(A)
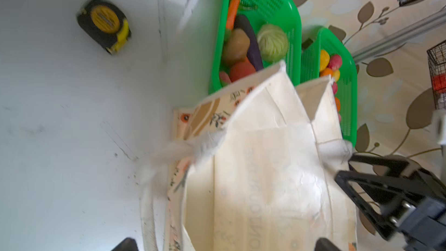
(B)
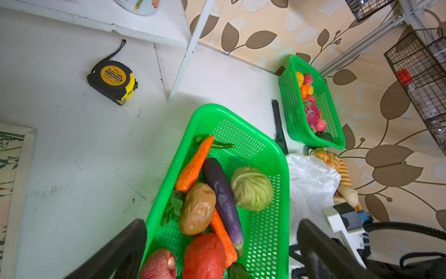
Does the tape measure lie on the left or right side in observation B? left
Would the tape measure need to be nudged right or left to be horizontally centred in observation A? right
